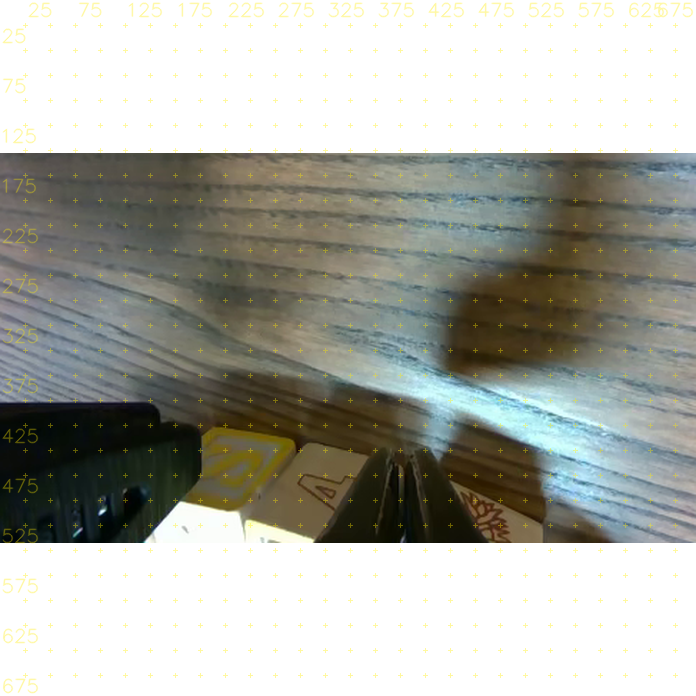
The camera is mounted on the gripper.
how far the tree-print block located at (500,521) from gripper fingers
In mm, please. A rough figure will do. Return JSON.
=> {"estimate_mm": 37}
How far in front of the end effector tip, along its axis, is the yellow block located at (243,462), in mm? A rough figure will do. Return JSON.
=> {"estimate_mm": 22}
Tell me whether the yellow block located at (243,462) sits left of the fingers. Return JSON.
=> {"estimate": true}
